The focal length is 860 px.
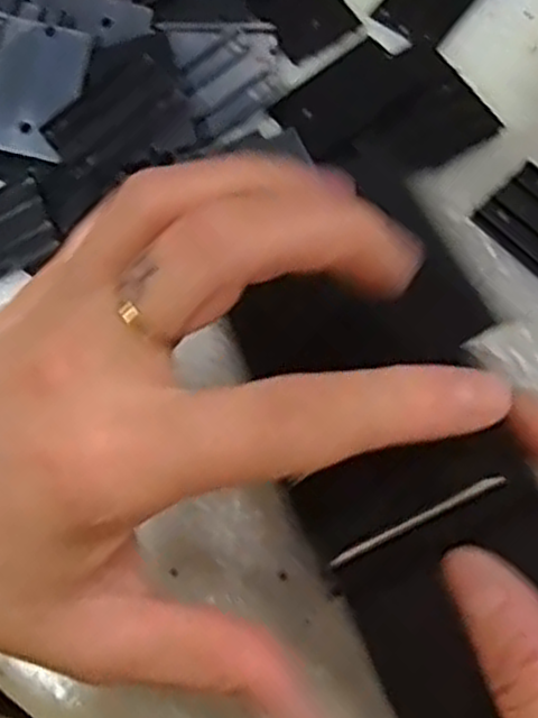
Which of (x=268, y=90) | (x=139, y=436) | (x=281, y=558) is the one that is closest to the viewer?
(x=139, y=436)

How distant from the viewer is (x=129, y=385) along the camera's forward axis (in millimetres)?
179

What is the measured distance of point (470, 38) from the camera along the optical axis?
0.369 m

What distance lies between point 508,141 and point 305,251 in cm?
21.2

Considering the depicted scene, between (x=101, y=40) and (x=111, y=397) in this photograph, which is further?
(x=101, y=40)

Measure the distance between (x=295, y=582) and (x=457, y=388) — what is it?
165mm

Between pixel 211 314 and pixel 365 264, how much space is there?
3.4 centimetres

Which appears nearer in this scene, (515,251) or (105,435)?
(105,435)

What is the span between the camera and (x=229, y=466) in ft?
0.568

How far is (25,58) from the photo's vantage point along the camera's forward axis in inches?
13.42

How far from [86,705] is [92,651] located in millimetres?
126

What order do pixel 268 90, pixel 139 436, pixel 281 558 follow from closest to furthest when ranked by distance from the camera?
pixel 139 436 → pixel 281 558 → pixel 268 90

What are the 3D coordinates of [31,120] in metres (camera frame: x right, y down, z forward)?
(-0.098, -0.098, 0.343)

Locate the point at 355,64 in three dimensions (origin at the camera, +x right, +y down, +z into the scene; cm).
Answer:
(3.7, -12.4, 35.6)

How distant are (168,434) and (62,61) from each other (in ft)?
0.738

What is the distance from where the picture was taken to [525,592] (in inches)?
7.95

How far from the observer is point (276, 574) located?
0.317m

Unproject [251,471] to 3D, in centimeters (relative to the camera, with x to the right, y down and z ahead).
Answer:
(-0.4, 2.1, 17.3)

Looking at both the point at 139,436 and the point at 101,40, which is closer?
the point at 139,436

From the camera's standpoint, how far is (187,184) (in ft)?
0.582

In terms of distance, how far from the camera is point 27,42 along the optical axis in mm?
339

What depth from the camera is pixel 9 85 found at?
1.125 feet

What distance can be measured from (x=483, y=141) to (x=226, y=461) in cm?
23.2
